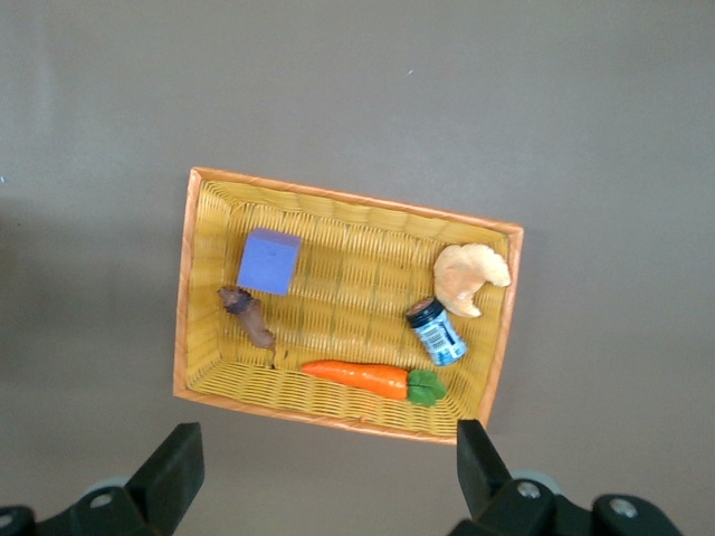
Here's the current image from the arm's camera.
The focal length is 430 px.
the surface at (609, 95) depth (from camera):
540 mm
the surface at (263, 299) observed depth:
573 mm
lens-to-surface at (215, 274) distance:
549 mm
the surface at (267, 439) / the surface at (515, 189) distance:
479 mm
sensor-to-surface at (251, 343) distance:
536 mm
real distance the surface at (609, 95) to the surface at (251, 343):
546 mm
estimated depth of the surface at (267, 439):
606 mm
